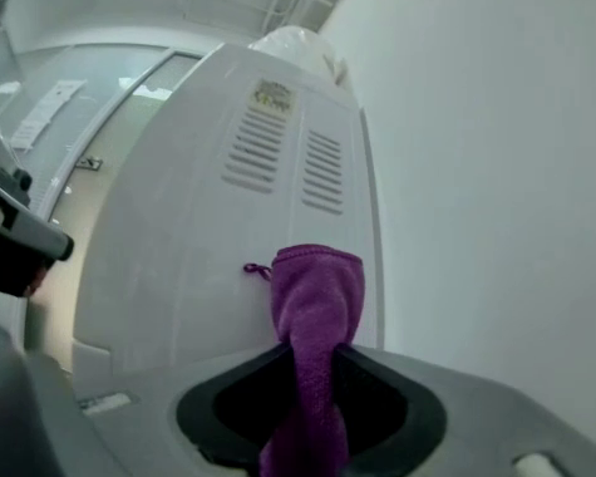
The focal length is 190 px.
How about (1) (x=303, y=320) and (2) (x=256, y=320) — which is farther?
(2) (x=256, y=320)

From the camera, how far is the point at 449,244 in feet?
0.495

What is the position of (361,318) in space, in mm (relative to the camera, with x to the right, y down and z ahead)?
(66, 83, 180)

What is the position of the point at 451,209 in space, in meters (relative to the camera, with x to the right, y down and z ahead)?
(0.154, -0.032, 0.156)

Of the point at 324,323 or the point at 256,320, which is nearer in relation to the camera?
the point at 324,323

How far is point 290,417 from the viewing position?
0.081 m

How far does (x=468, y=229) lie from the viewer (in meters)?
0.135

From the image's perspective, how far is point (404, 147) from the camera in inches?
8.89

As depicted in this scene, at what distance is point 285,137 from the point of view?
8.58 inches

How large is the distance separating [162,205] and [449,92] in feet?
1.121

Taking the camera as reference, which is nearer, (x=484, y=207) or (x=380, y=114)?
(x=484, y=207)

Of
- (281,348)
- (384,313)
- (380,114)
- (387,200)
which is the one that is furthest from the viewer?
(380,114)

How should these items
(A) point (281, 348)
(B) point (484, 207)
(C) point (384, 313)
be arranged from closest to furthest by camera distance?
(A) point (281, 348) → (B) point (484, 207) → (C) point (384, 313)

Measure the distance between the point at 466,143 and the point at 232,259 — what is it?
0.846ft

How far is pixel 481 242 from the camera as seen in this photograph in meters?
0.122

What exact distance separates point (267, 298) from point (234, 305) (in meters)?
0.028

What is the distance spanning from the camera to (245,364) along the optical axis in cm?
7.0

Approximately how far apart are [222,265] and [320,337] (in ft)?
0.314

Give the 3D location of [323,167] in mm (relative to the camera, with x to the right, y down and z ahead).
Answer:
(30, -88, 226)

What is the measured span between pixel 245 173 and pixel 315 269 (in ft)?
0.408

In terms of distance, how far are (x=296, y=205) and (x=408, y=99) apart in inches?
9.89

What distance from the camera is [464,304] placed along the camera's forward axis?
124mm

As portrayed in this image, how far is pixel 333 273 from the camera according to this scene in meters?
0.112
